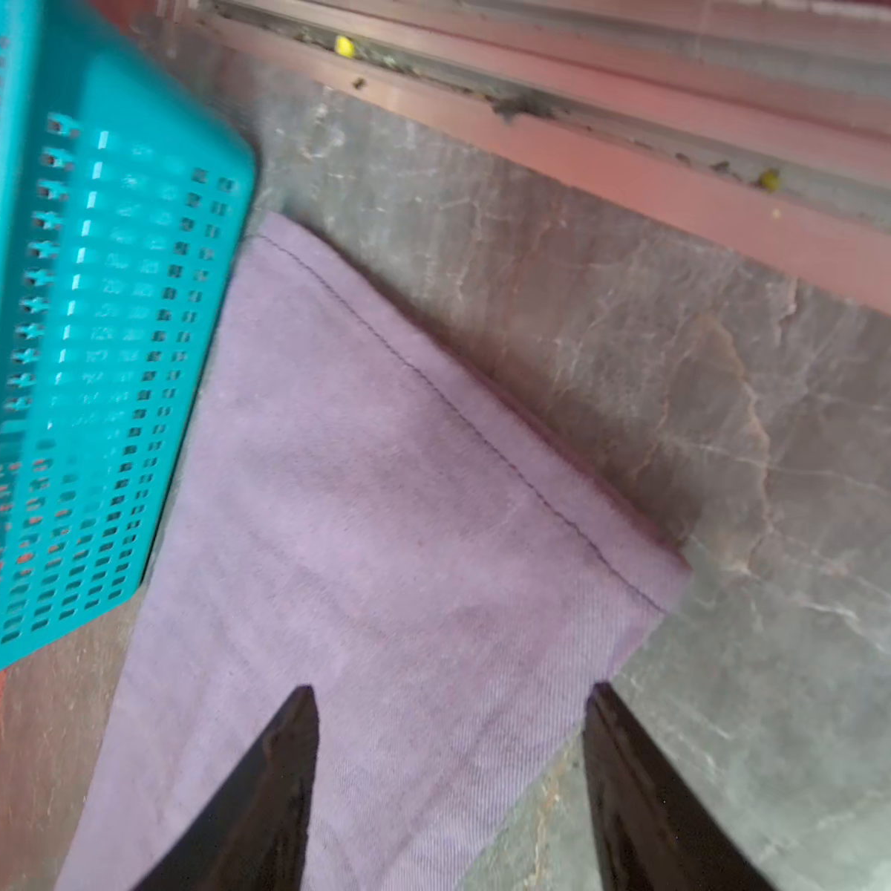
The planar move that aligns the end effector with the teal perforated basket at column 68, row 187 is fourteen centimetres left and eight centimetres up.
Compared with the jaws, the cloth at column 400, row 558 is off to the left.
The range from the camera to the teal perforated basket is eighteen centimetres.
